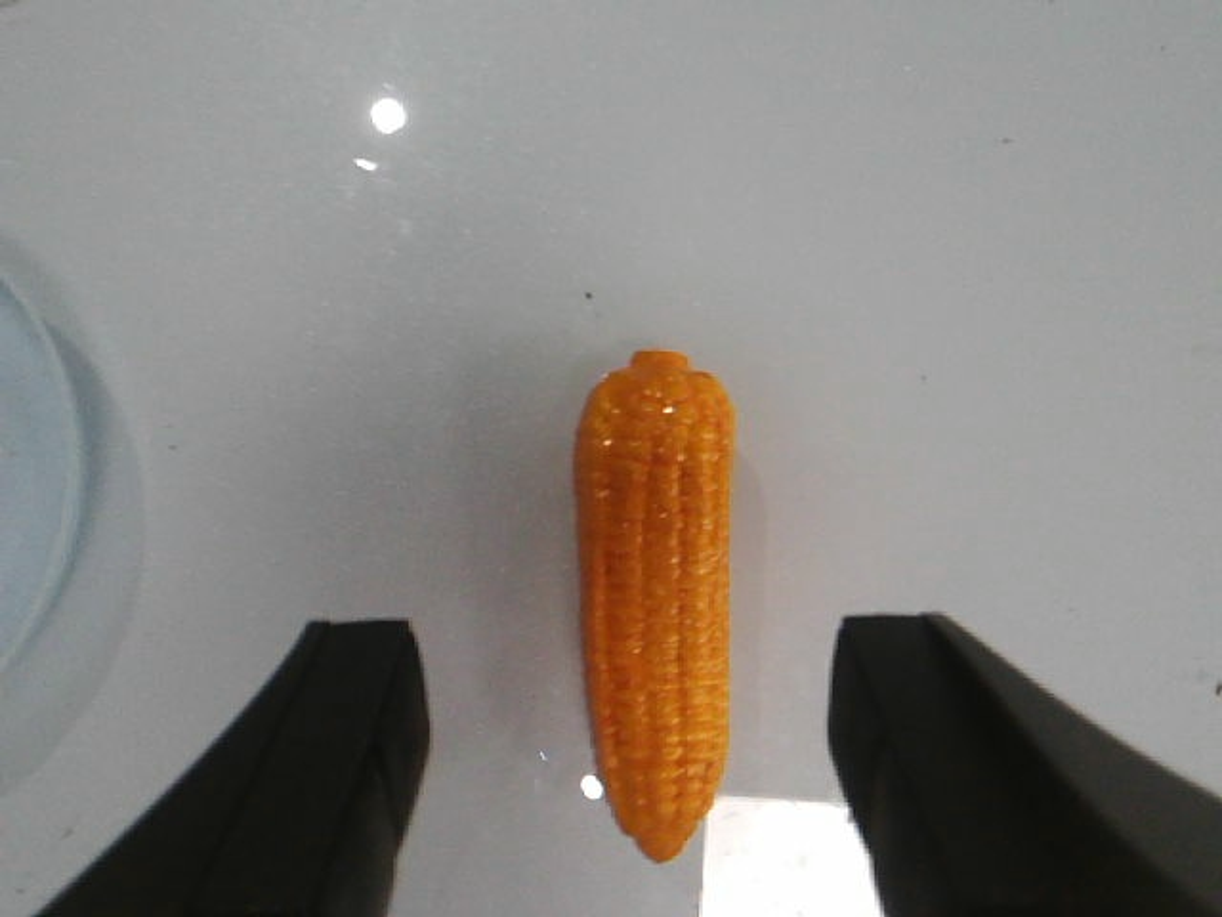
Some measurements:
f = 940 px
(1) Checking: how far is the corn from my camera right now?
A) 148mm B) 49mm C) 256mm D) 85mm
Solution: C) 256mm
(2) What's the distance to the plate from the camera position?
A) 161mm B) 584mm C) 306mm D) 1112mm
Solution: C) 306mm
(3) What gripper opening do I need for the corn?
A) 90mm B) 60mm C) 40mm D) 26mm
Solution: C) 40mm
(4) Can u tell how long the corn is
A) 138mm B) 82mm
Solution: A) 138mm
